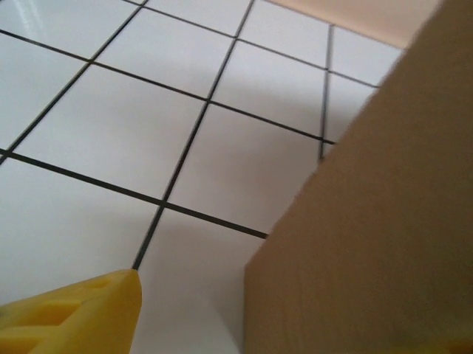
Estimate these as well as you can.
Vertically, in the tool's frame, how far is it from the tool tip's line to the cardboard seen at (392, 22)? up by 9 cm
At what distance from the camera does the cardboard seen at (392, 22) appear? 37 cm
In which direction and by how much should the end effector translate sideways to align with the cardboard seen at (392, 22)? right by 20 cm
